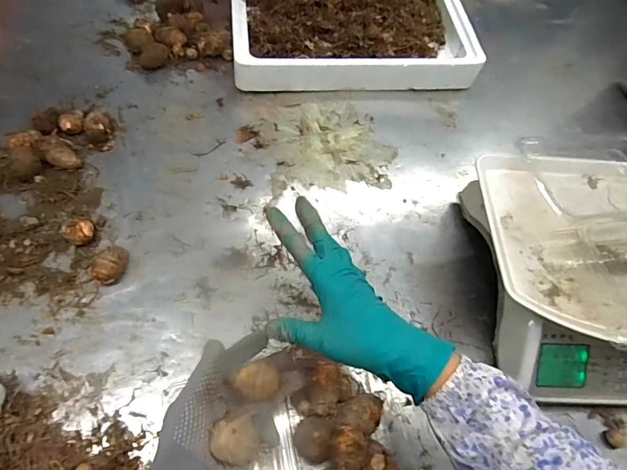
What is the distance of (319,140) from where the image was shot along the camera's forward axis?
0.694 meters

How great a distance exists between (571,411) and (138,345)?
1.785 ft

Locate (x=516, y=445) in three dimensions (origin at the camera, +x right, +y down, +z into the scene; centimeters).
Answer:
(14.5, 15.1, 31.4)

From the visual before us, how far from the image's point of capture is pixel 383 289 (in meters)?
0.582

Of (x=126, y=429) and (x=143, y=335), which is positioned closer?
(x=126, y=429)

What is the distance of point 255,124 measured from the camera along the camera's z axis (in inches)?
27.41

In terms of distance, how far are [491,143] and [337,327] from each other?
1.768ft

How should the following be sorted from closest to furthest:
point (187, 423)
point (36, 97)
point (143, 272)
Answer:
1. point (187, 423)
2. point (143, 272)
3. point (36, 97)

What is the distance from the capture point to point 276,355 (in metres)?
0.394

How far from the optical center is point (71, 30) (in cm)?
74.8

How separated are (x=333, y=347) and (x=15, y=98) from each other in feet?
2.343

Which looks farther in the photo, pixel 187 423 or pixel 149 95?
pixel 149 95

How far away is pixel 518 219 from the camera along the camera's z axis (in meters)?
0.521

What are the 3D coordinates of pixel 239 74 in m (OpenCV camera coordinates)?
(-0.130, -0.277, 0.691)

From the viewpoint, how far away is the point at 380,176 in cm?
67.2

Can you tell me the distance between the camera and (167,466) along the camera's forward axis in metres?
0.312

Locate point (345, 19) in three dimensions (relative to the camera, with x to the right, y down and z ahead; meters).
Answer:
(0.060, -0.420, 0.791)

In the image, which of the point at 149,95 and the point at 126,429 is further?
the point at 149,95

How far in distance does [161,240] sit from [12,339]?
0.220 metres

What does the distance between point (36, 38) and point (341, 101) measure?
59.1 centimetres

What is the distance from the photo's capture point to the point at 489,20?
89.2cm

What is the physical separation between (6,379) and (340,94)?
2.175 ft

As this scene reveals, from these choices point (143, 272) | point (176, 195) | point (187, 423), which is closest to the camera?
point (187, 423)
